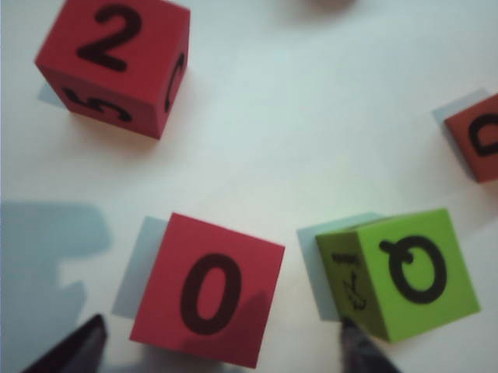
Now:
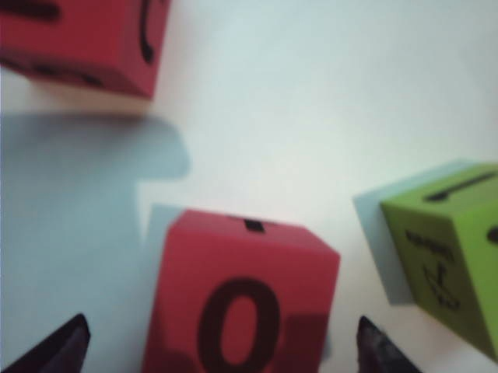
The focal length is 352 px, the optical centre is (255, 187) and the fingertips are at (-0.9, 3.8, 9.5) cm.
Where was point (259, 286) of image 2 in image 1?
[228, 261]
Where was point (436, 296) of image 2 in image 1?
[352, 303]
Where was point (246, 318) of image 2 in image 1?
[217, 284]
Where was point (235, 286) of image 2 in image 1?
[211, 258]
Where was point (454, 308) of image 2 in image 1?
[363, 307]
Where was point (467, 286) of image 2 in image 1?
[368, 282]
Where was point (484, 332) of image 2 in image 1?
[382, 320]
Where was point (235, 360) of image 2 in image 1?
[206, 316]
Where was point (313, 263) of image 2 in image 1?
[267, 250]
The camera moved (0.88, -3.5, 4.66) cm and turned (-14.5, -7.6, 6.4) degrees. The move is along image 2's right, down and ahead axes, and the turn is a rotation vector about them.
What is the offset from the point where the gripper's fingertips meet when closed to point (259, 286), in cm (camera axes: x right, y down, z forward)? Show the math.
In image 1: (228, 261)
Lens distortion: small
Corrected for the turn = (228, 261) rotated by (14.5, 7.6, -6.4) degrees = (278, 171)
Disparity in y = 171 - 286 = -115 px
Pixels from centre = 171 - 187 = -16 px
Depth = (focal length × move down - pixels from centre × move ahead) / disparity = (352 × (-3.5) - (-16) × 4.66) / (-115) = (-1232 - (-74.56)) / (-115) = -1157.44 / (-115) = 10.1 cm
Right of the camera = (x - centre x) × depth / focal length = (259 - 255) × 10.1 / 352 = 0.1 cm
Down from the camera = (y - centre y) × depth / focal length = (286 - 187) × 10.1 / 352 = 2.8 cm
Offset = (right, down, depth) - fingertips = (0.1, 2.8, 10.1) - (-0.9, 3.8, 9.5) = (1.0, -1.0, 0.6) cm
Is that point where the fingertips would close? maybe
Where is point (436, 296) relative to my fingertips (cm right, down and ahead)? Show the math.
In image 1: (352, 303)
Lens distortion: small
Corrected for the turn = (352, 303) rotated by (14.5, 7.6, -6.4) degrees = (406, 199)
Disparity in y = 199 - 296 = -97 px
Pixels from centre = 199 - 187 = 12 px
Depth = (focal length × move down - pixels from centre × move ahead) / disparity = (352 × (-3.5) - 12 × 4.66) / (-97) = (-1232 - 55.92) / (-97) = -1287.92 / (-97) = 13.3 cm
Right of the camera = (x - centre x) × depth / focal length = (436 - 255) × 13.3 / 352 = 6.8 cm
Down from the camera = (y - centre y) × depth / focal length = (296 - 187) × 13.3 / 352 = 4.1 cm
Offset = (right, down, depth) - fingertips = (6.8, 4.1, 13.3) - (-0.9, 3.8, 9.5) = (7.7, 0.3, 3.8) cm
Is that point where the fingertips would close? no
